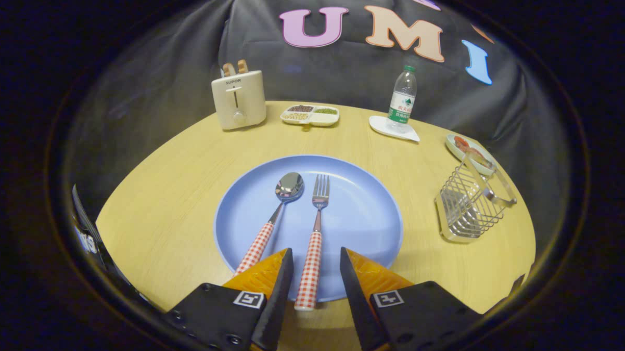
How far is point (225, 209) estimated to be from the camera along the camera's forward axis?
0.18 metres

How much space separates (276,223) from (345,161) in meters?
0.13

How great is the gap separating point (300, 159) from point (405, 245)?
0.644 feet

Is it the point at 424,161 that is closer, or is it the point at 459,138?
the point at 424,161

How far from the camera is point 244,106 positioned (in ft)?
1.19

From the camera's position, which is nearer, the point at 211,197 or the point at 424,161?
the point at 211,197

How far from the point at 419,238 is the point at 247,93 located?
459 mm

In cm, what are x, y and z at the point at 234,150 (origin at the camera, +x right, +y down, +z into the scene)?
(-16.1, -6.1, 32.4)

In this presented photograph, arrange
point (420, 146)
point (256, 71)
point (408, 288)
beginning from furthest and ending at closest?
point (420, 146) → point (256, 71) → point (408, 288)

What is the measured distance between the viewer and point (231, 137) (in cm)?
37.6

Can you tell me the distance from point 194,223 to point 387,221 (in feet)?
0.79

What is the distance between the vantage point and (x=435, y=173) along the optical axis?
0.923ft

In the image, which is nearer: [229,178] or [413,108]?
[229,178]

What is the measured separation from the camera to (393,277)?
0.08 m

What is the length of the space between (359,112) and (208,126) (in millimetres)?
514

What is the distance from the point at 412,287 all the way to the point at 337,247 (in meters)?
0.10

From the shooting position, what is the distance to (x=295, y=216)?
0.19m

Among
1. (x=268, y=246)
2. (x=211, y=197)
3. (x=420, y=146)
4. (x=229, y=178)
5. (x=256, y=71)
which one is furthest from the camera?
(x=420, y=146)

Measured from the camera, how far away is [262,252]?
13.3cm

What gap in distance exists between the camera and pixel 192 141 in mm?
376

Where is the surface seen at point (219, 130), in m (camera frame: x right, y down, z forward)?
(-0.263, -0.147, 0.416)

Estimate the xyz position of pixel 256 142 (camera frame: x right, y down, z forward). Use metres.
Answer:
(-0.121, -0.082, 0.351)

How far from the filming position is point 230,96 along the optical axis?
0.33 m
